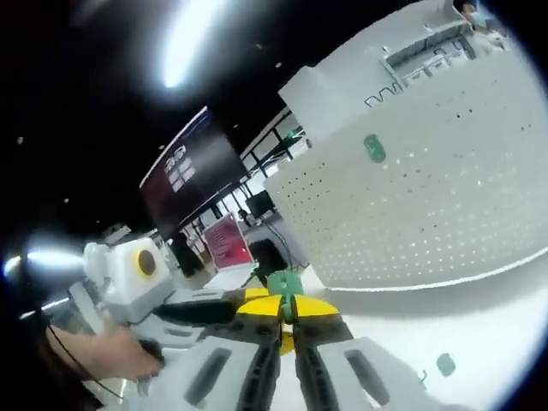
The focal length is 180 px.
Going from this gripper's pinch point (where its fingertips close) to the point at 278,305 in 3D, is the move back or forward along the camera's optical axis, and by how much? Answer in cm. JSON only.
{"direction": "back", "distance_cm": 3.3}

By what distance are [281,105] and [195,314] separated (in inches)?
154.54

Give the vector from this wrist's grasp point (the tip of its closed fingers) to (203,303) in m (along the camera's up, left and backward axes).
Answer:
(-0.032, 0.088, -0.014)

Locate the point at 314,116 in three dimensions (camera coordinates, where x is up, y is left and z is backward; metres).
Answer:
(1.517, -0.471, -2.604)

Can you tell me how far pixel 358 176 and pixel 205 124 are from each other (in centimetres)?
59.3

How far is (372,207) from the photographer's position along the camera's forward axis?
0.306 metres

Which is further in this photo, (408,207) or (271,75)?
(271,75)

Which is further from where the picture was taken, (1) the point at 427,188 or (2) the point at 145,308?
(1) the point at 427,188

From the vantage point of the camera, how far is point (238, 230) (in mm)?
720

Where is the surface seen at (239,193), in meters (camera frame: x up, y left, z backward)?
(0.552, 1.465, -5.628)

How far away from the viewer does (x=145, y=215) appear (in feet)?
13.967

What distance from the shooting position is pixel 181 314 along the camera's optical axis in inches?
5.00

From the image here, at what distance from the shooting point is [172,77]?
1.367m

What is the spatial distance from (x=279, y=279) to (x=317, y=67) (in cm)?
315.8

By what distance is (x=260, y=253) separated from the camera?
2.681m

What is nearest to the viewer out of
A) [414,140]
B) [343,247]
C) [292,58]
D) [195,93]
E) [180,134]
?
[414,140]

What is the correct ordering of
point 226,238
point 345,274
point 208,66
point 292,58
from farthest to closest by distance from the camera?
point 292,58 > point 208,66 > point 226,238 > point 345,274

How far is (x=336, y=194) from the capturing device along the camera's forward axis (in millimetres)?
345

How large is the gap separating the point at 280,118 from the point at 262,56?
6.253 feet

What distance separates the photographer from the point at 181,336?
0.092 metres

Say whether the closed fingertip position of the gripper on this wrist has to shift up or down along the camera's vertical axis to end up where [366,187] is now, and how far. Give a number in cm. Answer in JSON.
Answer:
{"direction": "up", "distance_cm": 9.5}

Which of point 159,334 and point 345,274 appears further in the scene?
point 345,274

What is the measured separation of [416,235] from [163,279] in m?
0.379

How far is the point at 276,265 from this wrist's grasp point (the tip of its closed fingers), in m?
2.581

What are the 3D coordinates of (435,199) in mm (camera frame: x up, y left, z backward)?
(17, -241, -217)

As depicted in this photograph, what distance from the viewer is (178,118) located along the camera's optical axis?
2.155m

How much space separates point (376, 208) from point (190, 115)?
9.732ft
